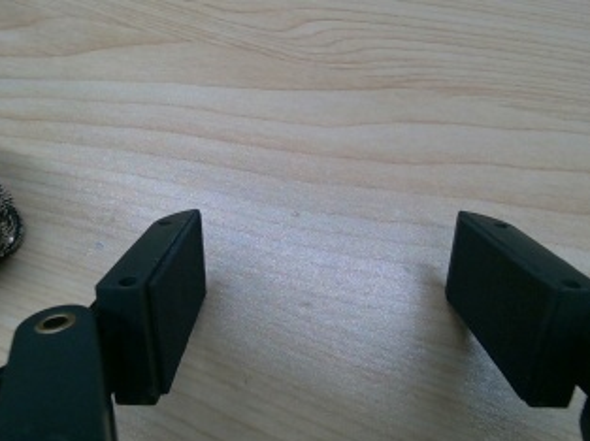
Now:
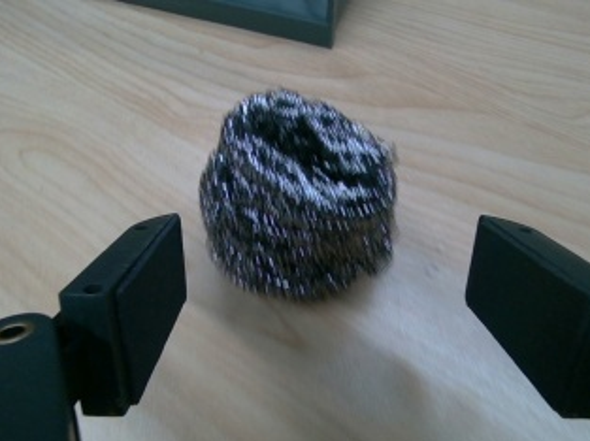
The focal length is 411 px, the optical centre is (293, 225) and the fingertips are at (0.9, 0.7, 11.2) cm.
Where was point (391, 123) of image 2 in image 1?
[69, 74]
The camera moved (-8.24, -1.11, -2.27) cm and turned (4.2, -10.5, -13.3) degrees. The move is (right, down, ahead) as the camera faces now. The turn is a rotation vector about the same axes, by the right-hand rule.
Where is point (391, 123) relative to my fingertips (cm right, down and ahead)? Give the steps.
In image 1: (69, 74)
Lens distortion: small
With the camera's turn undone = (69, 74) rotated by (-4.2, 10.5, 13.3) degrees = (195, 82)
Parallax in x = 195 - 391 = -196 px
Pixels from centre = 195 - 293 = -98 px
Depth = (focal length * move right - pixels from centre * move ahead) / parallax = (411 * (-8.24) - (-98) * (-2.27)) / (-196) = (-3386.64 - 222.46) / (-196) = -3609.1 / (-196) = 18.4 cm
Right of the camera = (x - centre x) * depth / focal length = (391 - 293) * 18.4 / 411 = 4.4 cm
Down from the camera = (y - centre y) * depth / focal length = (123 - 225) * 18.4 / 411 = -4.6 cm
From the fingertips = (right, down, depth) - fingertips = (4.4, -4.6, 18.4) - (0.9, 0.7, 11.2) = (3.5, -5.3, 7.2) cm
If I closed now, would that point be between the fingertips? no
